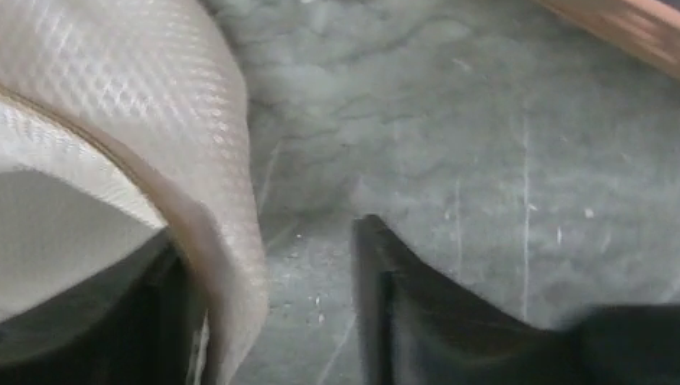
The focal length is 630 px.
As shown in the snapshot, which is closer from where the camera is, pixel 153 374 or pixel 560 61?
pixel 153 374

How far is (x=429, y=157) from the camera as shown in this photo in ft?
0.72

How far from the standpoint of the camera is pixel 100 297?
0.308 feet

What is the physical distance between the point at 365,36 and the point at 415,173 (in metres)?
0.05

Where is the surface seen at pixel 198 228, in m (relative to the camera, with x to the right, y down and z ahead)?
(-0.029, 0.007, 0.126)

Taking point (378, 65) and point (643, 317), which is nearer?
point (643, 317)

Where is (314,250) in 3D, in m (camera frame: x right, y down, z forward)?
(-0.010, 0.021, 0.236)

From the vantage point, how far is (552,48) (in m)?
0.20

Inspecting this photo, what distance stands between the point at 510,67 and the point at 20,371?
0.18 metres

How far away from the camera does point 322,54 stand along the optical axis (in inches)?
8.51

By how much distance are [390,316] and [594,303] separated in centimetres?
13.8

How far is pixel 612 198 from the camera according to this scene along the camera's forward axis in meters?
0.21

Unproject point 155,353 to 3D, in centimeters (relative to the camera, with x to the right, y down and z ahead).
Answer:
(-3.3, 2.8, 11.0)

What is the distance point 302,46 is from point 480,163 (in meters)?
0.07

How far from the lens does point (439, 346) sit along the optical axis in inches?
2.89

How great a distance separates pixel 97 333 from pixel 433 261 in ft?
0.53

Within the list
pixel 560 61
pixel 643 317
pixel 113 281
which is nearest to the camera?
pixel 643 317

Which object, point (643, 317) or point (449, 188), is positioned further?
point (449, 188)

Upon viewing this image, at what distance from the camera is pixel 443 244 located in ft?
0.74

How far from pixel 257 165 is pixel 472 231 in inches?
3.18

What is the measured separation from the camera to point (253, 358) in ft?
0.83

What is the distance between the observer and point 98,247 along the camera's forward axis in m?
0.24

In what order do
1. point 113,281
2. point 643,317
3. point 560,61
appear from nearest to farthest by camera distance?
1. point 643,317
2. point 113,281
3. point 560,61
